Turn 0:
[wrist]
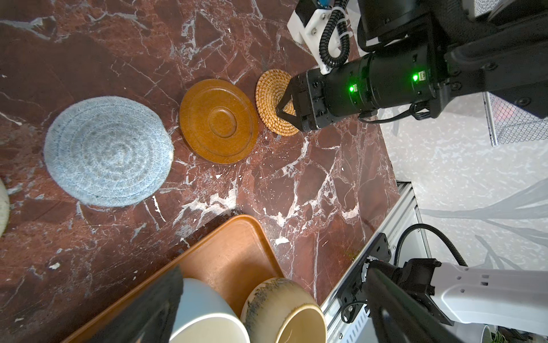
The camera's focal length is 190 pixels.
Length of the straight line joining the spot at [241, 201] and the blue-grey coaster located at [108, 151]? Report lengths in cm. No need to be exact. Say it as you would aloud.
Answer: sixteen centimetres
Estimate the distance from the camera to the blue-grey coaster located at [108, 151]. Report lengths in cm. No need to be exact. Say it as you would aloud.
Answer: twenty centimetres
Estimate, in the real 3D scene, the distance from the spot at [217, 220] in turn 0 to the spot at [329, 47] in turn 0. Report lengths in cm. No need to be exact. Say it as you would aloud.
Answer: twenty-five centimetres
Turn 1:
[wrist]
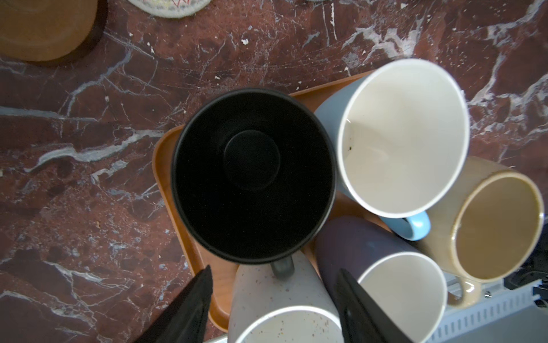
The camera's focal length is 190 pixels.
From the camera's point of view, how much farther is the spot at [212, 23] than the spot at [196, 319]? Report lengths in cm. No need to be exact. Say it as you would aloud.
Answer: ten centimetres
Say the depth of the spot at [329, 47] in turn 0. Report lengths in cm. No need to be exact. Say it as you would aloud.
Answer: twenty-two centimetres
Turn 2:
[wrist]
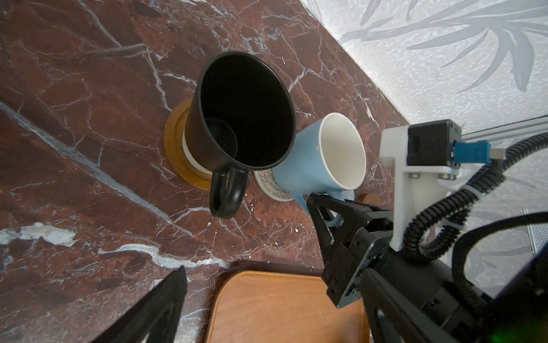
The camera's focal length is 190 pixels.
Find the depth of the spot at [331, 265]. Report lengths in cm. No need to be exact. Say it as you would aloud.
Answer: sixteen centimetres
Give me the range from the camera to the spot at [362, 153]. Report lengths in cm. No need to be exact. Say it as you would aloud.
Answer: twenty-four centimetres
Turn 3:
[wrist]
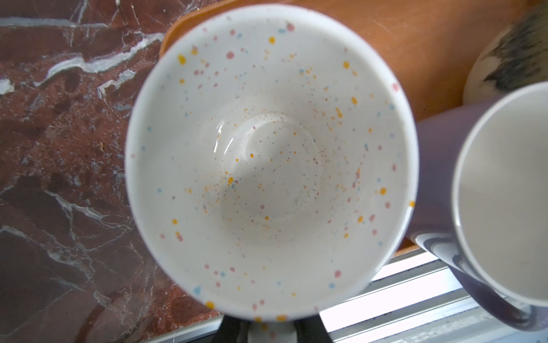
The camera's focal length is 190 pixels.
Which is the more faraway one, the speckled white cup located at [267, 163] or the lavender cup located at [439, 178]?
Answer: the speckled white cup
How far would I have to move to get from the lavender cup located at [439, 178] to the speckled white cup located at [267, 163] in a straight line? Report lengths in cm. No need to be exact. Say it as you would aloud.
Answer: nine centimetres
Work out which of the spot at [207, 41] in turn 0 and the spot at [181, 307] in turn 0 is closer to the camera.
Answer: the spot at [181, 307] in turn 0
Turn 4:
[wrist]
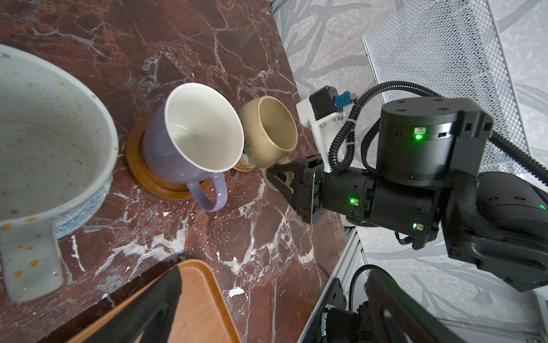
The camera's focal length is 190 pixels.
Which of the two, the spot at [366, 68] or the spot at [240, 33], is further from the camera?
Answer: the spot at [366, 68]
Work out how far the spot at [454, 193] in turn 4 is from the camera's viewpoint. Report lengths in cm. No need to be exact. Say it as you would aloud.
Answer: sixteen centimetres
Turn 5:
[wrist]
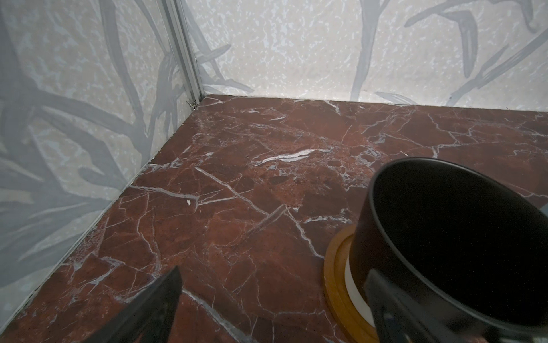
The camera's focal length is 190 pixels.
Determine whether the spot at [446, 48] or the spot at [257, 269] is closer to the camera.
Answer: the spot at [257, 269]
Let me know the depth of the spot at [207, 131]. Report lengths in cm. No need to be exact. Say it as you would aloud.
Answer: thirty-six centimetres
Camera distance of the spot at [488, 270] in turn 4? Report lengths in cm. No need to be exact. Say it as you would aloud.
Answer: fifteen centimetres
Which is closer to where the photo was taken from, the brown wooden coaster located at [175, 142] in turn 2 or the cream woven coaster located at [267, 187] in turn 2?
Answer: the brown wooden coaster
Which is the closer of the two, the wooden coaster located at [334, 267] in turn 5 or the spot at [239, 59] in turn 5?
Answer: the wooden coaster located at [334, 267] in turn 5
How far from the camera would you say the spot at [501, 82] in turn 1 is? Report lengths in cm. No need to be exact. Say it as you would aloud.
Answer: twenty-three centimetres
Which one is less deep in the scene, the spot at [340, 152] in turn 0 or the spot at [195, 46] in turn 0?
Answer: the spot at [195, 46] in turn 0
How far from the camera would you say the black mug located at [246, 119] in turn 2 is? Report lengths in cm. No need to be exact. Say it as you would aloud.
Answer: twenty-two centimetres
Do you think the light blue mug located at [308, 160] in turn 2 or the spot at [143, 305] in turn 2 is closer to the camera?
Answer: the spot at [143, 305] in turn 2
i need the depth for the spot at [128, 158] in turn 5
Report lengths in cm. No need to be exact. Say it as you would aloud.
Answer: thirty-four centimetres
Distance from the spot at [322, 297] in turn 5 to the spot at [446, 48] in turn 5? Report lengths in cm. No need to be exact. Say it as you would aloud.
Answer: forty-eight centimetres
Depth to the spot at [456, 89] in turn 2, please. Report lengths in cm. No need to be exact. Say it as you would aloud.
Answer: fifty-six centimetres
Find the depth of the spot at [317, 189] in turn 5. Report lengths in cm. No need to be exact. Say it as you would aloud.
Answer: twenty-six centimetres
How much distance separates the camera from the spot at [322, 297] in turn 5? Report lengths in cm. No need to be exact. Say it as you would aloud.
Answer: seventeen centimetres
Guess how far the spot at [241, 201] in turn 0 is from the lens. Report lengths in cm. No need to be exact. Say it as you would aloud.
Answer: twenty-eight centimetres
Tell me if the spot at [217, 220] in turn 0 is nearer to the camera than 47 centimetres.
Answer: yes
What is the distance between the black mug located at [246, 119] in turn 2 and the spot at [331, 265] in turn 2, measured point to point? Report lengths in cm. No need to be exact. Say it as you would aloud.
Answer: sixteen centimetres
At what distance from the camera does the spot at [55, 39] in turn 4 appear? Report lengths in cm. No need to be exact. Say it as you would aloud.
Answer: nineteen centimetres
